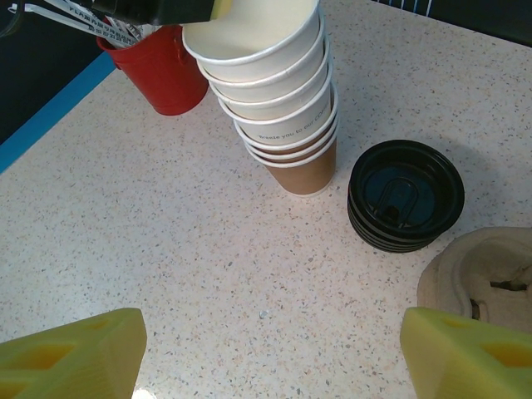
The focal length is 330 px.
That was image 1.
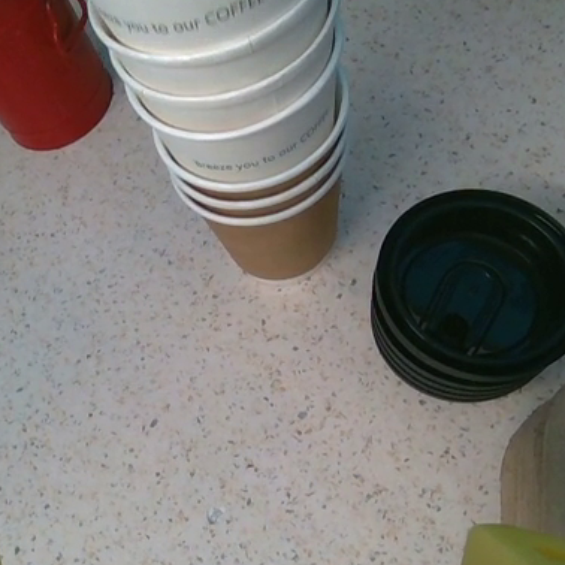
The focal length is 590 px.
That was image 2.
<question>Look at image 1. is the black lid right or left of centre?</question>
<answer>right</answer>
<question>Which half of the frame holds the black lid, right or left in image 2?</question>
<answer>right</answer>
